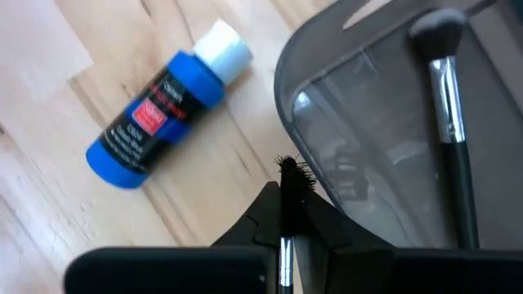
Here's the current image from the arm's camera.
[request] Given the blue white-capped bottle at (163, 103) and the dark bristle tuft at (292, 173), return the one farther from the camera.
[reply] The blue white-capped bottle.
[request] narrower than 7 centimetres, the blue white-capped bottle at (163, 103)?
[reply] Yes.
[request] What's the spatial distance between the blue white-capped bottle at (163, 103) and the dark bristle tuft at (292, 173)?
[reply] 7.3 centimetres.
